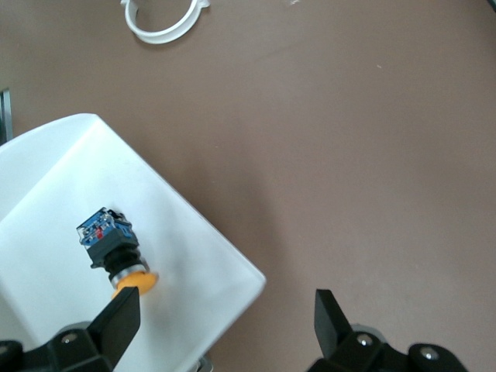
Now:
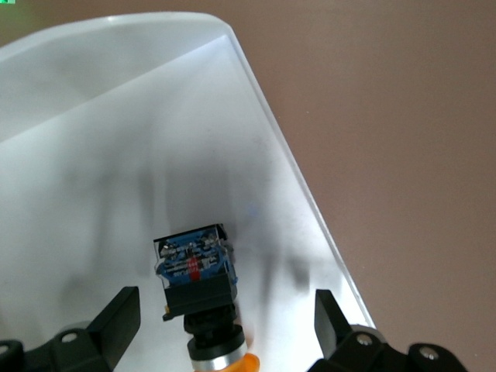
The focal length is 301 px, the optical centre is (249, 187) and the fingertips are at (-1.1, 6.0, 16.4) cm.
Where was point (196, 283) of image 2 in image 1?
[101, 239]
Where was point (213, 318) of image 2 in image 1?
[115, 253]
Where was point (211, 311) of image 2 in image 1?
[112, 250]
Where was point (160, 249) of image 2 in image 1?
[80, 231]
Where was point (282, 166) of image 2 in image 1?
[144, 170]
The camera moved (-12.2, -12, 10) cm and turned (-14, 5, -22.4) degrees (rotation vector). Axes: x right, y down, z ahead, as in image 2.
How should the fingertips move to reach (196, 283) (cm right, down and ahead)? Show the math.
Same point in image 1: (101, 239)
Lens distortion: small
Corrected for the turn = (101, 239) rotated by (14, -5, 22.4) degrees = (71, 98)
Parallax in y = 98 − 283 = -185 px
Pixels from centre = 98 − 187 = -89 px
Depth = (focal length × move down − pixels from centre × move ahead) ÷ parallax = (301 × (-12) − (-89) × 10) ÷ (-185) = (-3612 − (-890)) ÷ (-185) = -2722 ÷ (-185) = 14.7 cm
Right of the camera = (x − centre x) × depth ÷ focal length = (196 − 249) × 14.7 ÷ 301 = -2.6 cm
Down from the camera = (y − centre y) × depth ÷ focal length = (283 − 187) × 14.7 ÷ 301 = 4.7 cm
Offset = (right, down, depth) − fingertips = (-2.6, 4.7, 14.7) − (-1.1, 6.0, 16.4) = (-1.5, -1.3, -1.7) cm
If I closed now, would that point be between the fingertips? maybe
